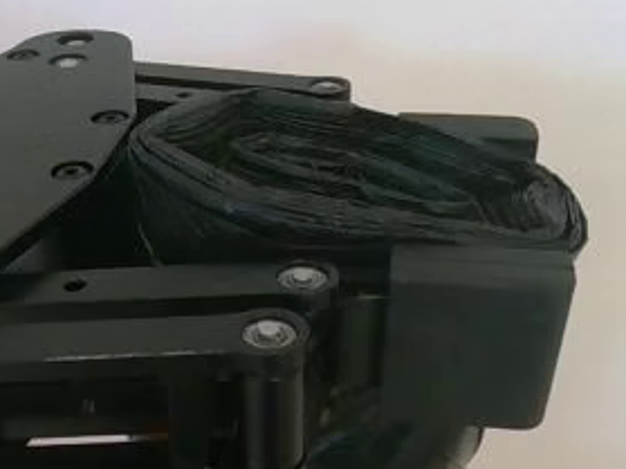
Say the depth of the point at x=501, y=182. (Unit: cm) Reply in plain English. The camera sees the point at x=501, y=182 at a depth of 12.1 cm.
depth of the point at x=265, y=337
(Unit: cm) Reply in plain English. The point at x=265, y=337 has a depth from the camera of 9.1 cm.
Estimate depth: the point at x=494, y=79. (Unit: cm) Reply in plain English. The distance between the lens and the point at x=494, y=79 is 22.1 cm.
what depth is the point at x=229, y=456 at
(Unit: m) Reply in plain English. In this image, the depth of the point at x=229, y=456 is roughly 0.098 m.
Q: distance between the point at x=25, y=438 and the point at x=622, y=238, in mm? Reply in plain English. The estimated distance from the point at x=622, y=238 to the point at x=25, y=438 is 169 mm.
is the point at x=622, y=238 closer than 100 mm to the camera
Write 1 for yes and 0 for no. 0
